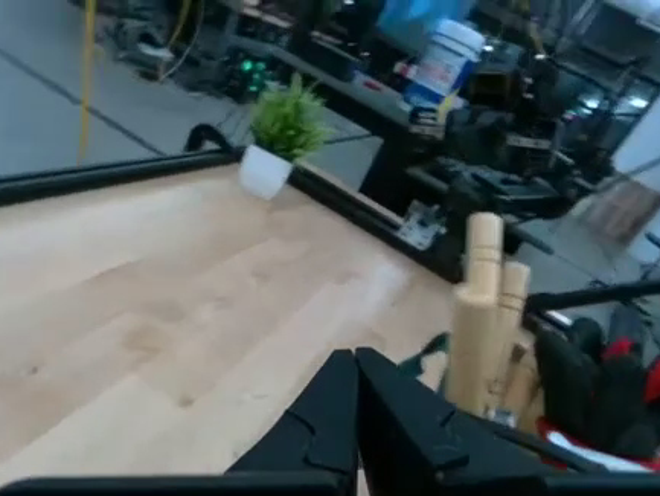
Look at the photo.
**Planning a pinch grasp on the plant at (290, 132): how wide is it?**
Roughly 4.2 in

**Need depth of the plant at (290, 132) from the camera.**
Roughly 26.3 in

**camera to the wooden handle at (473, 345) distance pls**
Roughly 8.0 in

